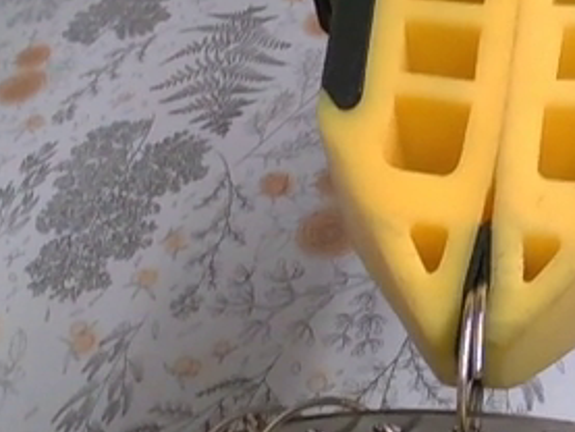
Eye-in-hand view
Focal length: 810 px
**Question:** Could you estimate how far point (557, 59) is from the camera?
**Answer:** approximately 10.1 centimetres

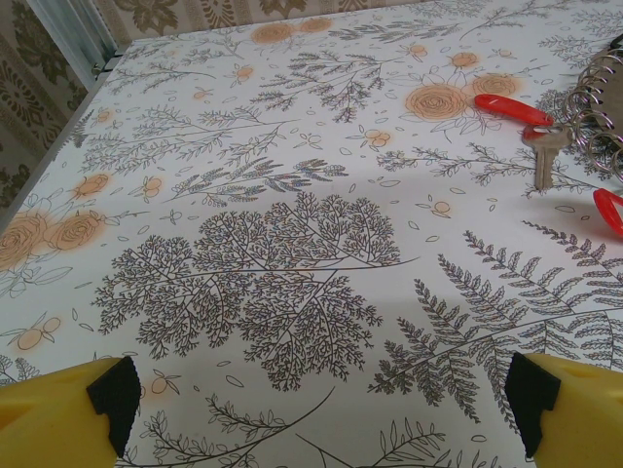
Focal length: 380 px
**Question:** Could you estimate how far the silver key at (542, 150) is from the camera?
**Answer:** approximately 21.2 centimetres

